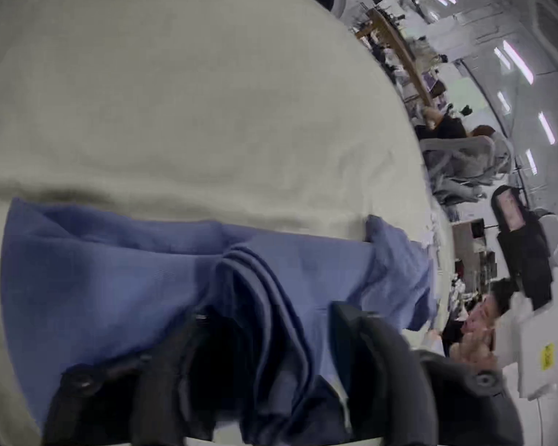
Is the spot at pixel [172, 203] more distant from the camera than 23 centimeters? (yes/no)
no

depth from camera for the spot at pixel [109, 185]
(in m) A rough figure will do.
The camera is 0.08 meters from the spot at pixel [109, 185].

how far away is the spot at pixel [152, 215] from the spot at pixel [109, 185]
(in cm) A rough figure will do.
About 3 centimeters.

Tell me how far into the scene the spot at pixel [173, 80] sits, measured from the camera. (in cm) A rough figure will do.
11 centimeters from the camera.

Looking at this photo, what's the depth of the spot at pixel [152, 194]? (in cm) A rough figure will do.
I'd say 10 centimeters.

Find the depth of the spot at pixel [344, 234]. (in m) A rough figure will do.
The camera is 0.21 meters from the spot at pixel [344, 234].

